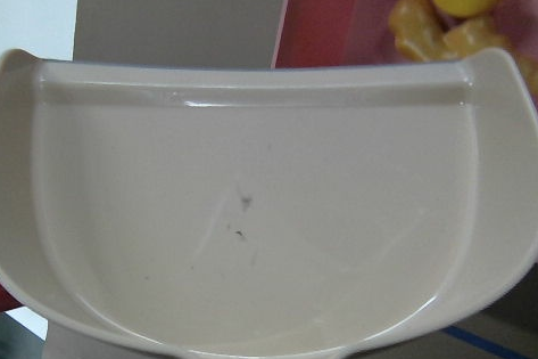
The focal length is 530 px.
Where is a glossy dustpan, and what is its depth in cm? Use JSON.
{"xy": [254, 226], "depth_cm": 23.4}
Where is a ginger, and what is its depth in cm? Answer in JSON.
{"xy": [423, 40], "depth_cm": 44.8}
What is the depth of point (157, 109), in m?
0.255
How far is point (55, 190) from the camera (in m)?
0.240
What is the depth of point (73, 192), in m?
0.241
